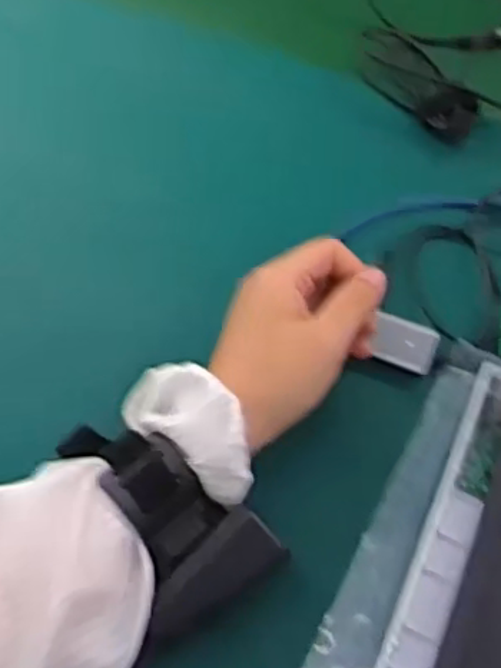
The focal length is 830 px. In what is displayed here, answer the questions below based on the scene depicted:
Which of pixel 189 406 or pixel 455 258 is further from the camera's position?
pixel 455 258

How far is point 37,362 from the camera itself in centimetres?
64.1

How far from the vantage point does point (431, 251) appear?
503 mm

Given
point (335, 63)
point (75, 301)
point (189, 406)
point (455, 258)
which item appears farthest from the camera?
point (75, 301)

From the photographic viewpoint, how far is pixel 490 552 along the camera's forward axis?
1.319 ft

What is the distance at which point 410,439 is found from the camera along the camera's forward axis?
0.454 metres

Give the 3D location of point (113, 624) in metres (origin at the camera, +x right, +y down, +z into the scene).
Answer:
(-0.058, 0.125, 0.374)

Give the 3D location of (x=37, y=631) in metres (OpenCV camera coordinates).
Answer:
(-0.086, 0.121, 0.355)

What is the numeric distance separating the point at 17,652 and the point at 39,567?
0.033 m

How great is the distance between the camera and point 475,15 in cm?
64.7

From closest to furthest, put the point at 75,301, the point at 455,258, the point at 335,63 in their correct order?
the point at 455,258 < the point at 335,63 < the point at 75,301

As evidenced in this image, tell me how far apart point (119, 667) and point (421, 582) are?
5.71 inches

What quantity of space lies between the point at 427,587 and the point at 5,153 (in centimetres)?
42.1

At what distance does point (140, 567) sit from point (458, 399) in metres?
0.189

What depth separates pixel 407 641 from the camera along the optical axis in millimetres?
395

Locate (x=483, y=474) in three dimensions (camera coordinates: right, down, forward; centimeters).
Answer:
(12.2, 7.3, 43.4)

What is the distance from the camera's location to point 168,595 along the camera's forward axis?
389 mm

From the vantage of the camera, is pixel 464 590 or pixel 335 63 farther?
pixel 335 63

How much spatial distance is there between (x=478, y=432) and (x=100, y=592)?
211 millimetres

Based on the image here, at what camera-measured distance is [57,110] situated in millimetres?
611

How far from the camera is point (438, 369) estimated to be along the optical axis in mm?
467

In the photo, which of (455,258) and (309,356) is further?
(455,258)

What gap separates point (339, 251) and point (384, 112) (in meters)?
0.171
